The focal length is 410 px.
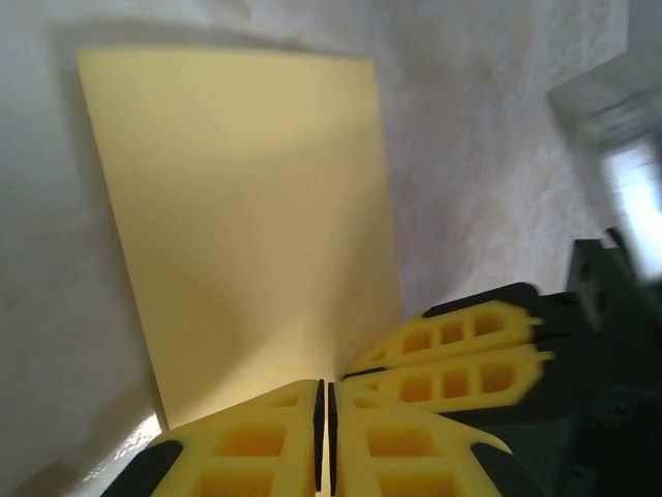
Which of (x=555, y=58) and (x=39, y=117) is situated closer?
(x=39, y=117)

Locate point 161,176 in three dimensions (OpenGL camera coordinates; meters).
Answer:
(-0.037, 0.017, -0.092)

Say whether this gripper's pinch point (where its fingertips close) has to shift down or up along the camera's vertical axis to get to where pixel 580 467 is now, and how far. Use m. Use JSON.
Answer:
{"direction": "down", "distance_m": 0.020}

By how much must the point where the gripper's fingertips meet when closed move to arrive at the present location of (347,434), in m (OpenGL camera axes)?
(0.003, 0.004, 0.027)

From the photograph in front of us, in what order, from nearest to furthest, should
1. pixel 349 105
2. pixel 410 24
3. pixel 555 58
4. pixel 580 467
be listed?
pixel 580 467
pixel 349 105
pixel 410 24
pixel 555 58

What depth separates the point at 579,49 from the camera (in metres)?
0.324

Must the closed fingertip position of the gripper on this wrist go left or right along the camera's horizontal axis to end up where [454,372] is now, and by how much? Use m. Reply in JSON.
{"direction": "right", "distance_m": 0.036}

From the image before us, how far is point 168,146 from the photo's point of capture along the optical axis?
0.093 meters

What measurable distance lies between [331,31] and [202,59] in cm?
4.9

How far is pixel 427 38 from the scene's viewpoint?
16.6 centimetres

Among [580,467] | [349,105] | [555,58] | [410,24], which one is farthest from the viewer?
[555,58]

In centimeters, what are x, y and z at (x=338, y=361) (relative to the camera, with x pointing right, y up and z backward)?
(0.5, -3.7, -13.9)

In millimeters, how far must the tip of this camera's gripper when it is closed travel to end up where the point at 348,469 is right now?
36

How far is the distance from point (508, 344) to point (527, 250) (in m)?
0.173

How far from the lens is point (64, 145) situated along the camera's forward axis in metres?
0.078

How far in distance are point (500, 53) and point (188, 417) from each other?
0.227 m

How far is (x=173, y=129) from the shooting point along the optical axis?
9.3 centimetres

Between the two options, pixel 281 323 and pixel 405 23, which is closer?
pixel 281 323

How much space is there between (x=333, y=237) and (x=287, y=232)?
0.020 m

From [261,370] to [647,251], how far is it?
0.096m

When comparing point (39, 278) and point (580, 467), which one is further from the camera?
point (580, 467)

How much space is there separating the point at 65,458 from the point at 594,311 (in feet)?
0.454

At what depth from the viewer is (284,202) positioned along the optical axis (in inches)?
4.65

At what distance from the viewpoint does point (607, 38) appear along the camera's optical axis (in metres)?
0.389

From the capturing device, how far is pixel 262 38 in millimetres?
109

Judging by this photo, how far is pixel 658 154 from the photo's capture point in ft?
0.229

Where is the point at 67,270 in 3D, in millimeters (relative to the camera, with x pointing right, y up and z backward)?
(-51, -4, -80)
